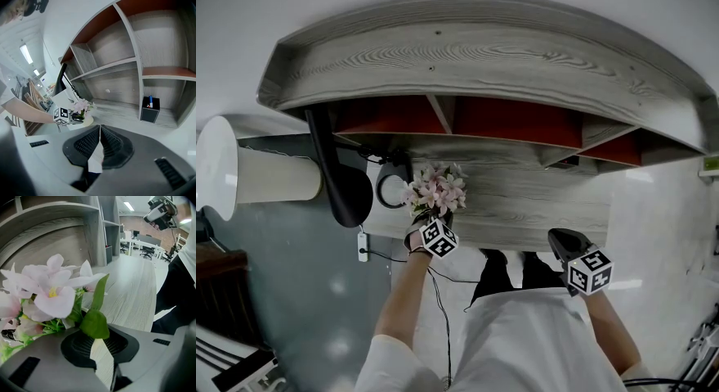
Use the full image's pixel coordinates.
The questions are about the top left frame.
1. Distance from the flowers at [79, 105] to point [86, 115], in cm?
It comes to 8.1 cm.
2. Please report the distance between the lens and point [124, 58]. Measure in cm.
That's 26.5 cm.
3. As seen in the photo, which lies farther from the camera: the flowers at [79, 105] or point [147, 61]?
The flowers at [79, 105] lies farther out.
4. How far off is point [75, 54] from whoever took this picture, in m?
I'd say 0.292 m.
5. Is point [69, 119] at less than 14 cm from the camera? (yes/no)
No.
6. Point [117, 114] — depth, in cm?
41.4 cm, roughly.
